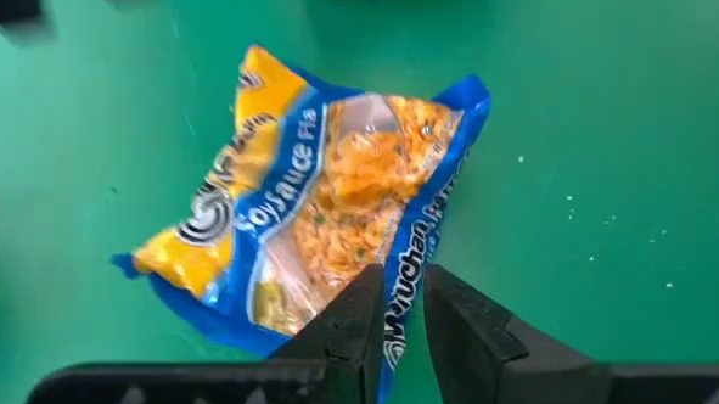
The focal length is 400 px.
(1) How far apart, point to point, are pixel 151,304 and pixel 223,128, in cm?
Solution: Roughly 9.1 cm in a straight line.
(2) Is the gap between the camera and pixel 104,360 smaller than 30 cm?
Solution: Yes.
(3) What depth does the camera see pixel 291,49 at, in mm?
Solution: Depth: 215 mm.
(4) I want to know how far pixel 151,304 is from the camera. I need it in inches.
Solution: About 7.0 in.
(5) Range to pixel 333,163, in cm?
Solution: Close to 15.1 cm.
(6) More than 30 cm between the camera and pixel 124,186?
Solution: No.
